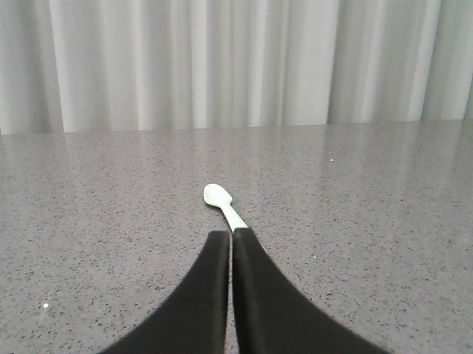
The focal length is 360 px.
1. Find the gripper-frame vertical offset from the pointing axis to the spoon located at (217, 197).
down 12.5 centimeters
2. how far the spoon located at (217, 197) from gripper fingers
30.8 centimeters
